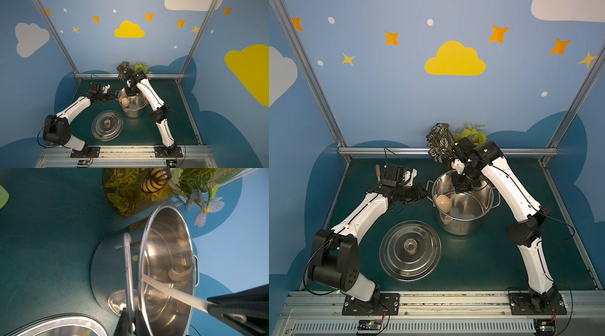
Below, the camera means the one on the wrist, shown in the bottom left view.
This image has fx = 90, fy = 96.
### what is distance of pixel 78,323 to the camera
20.6 centimeters

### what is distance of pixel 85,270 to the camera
22.6 centimeters

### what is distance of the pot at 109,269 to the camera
17.3 centimeters

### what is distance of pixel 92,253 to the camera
23.9 centimeters

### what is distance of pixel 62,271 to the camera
19.4 centimeters

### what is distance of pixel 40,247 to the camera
17.2 centimeters

